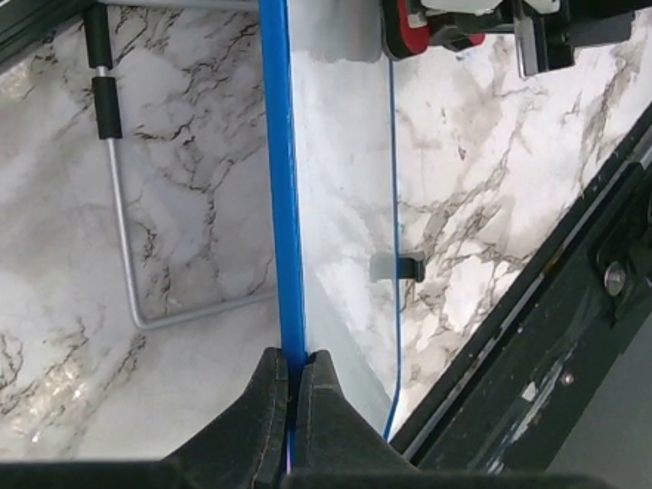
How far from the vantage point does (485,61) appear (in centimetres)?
40.0

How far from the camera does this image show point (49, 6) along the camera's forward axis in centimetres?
23.3

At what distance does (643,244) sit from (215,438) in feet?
1.713

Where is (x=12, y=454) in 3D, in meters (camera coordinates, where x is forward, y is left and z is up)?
(0.249, 0.140, -0.093)

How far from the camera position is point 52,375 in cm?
25.7

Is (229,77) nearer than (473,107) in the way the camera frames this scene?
Yes

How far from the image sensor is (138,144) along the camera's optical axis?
0.273 metres

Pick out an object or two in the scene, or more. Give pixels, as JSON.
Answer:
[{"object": "bent wire stand", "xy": [119, 210]}]

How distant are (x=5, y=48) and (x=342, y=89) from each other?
13.2cm

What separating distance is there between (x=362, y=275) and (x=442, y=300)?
170mm

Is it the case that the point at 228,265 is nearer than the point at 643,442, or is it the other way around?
the point at 228,265

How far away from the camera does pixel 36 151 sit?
25.0 centimetres

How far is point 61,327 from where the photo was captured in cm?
25.8

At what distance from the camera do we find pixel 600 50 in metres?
0.474

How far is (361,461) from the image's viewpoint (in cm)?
7.8

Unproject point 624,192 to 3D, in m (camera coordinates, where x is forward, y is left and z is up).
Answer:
(0.506, -0.260, 0.045)

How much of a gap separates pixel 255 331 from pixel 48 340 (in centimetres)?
10.4

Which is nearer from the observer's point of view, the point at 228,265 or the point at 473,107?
the point at 228,265
